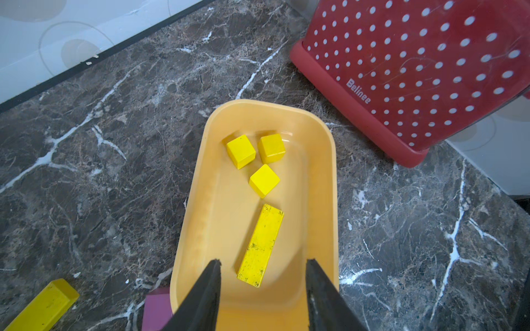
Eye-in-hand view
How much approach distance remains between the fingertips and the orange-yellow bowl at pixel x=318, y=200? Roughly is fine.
approximately 14 cm

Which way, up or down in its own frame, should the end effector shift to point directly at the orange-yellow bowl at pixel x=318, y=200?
down

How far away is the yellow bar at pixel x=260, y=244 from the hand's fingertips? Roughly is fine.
approximately 15 cm

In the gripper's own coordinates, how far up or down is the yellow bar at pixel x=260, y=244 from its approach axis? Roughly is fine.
10 cm down

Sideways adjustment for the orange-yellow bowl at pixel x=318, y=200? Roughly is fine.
7 cm right

